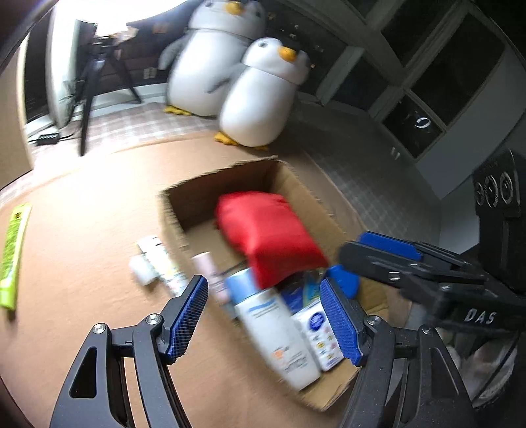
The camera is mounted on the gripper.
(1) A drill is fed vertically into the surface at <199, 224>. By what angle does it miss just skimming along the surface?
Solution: about 89°
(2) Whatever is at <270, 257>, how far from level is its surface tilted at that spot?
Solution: about 18°
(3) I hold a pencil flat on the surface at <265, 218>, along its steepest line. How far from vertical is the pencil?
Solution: about 81°
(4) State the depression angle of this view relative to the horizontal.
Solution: about 48°
